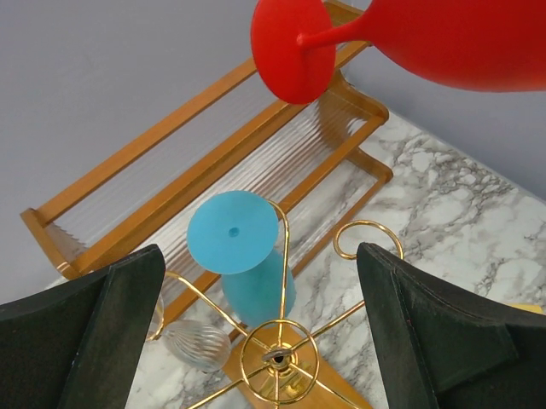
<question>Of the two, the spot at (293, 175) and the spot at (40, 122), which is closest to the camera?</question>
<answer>The spot at (40, 122), I think.</answer>
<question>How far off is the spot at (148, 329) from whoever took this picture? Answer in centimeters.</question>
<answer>Depth: 13.0 cm.</answer>
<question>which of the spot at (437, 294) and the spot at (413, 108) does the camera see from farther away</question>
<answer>The more distant is the spot at (413, 108).</answer>
